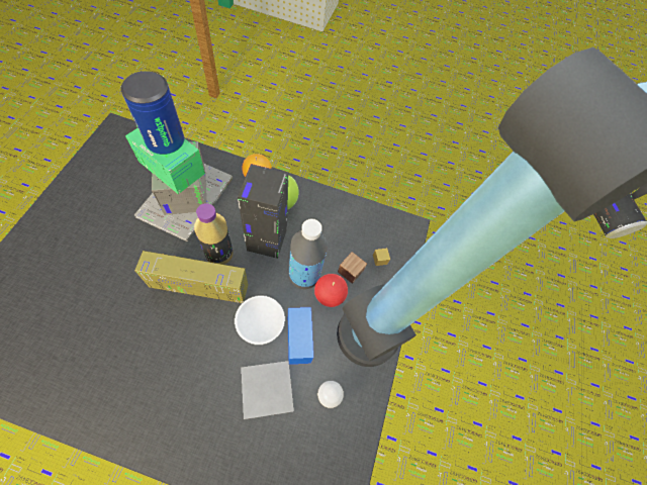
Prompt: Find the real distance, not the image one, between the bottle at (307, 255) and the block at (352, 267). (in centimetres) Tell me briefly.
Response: Looks like 14.6 cm.

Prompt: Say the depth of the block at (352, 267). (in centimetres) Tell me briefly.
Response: Depth: 74.0 cm.

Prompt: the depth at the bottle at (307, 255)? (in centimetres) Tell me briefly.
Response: I'd say 62.3 cm.

